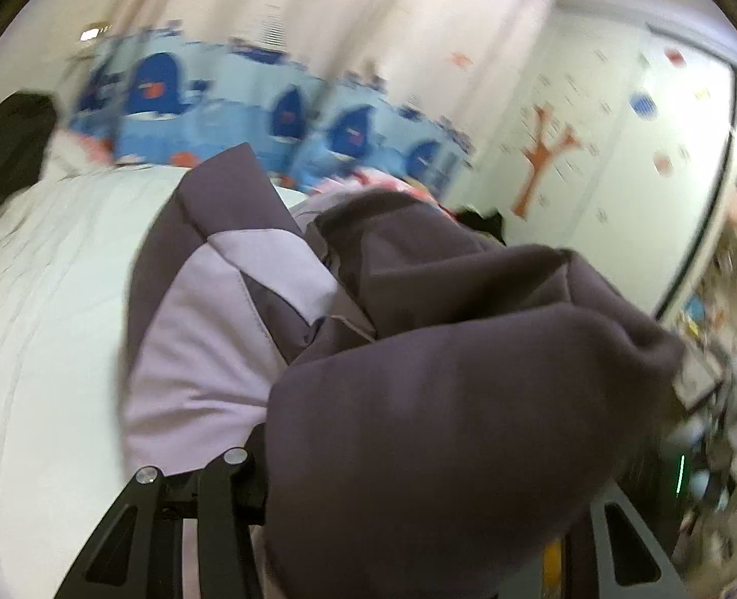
Prompt: What's the spatial distance between the blue whale-print curtain @ (217, 107) and point (505, 109) (feet)? Digits only.
Response: 5

Prompt: In this image, which is closer: point (531, 225) or the blue whale-print curtain @ (217, 107)?
Response: blue whale-print curtain @ (217, 107)

Prompt: how far away is point (505, 109) from the camera in this shot
Give it in feet. Digits only.
Response: 5

